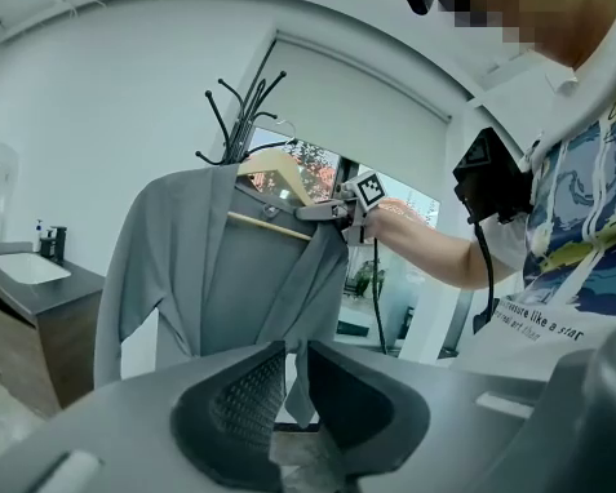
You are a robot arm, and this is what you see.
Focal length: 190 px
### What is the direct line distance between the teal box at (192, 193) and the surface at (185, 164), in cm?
I don't see the teal box anywhere in the frame.

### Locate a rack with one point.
(246, 115)

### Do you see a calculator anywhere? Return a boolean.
False

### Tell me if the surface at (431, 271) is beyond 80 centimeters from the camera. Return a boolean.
False

